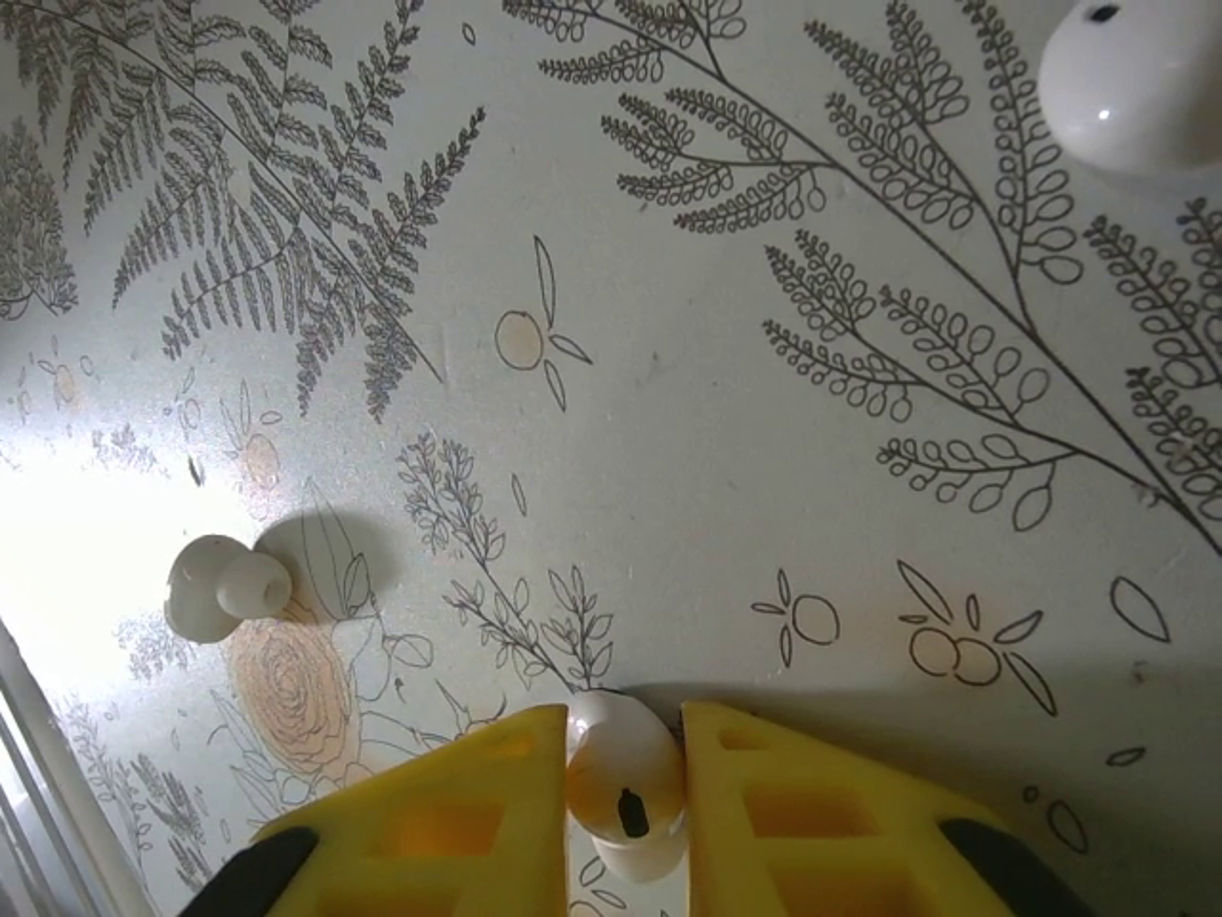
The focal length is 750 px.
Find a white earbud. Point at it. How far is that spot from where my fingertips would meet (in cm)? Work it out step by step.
Where the fingertips would meet: pixel (626, 742), depth ≈ 9.3 cm
White earbud: pixel (621, 786), depth ≈ 8.5 cm
Ahead = object depth - fingertip depth = 8.5 - 9.3 = -0.8 cm
Right of the fingertips ≈ -0.1 cm
Down from the fingertips ≈ 0.2 cm
Distance = √(ahead² + right² + down²) = √((-0.8)² + (-0.1)² + 0.2²) = 0.8 cm
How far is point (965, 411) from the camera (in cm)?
7.3
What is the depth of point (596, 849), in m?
0.101
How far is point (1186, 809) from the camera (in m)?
0.067
